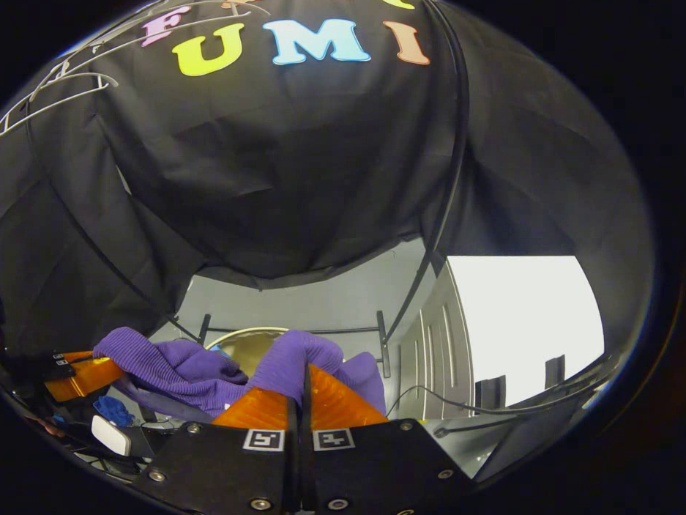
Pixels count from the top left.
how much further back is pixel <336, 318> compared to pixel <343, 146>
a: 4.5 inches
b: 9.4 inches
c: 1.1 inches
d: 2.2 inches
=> b
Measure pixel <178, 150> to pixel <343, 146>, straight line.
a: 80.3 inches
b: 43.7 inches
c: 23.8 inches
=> c
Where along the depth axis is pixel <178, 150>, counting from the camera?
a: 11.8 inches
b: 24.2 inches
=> b
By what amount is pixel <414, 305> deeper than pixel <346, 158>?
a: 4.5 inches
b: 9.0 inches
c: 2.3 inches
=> b
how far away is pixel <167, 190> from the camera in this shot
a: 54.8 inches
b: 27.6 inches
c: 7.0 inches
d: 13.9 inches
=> b
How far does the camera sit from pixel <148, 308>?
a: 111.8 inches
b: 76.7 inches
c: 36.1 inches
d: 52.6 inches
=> c
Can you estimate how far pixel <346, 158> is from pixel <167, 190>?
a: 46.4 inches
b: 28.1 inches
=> b
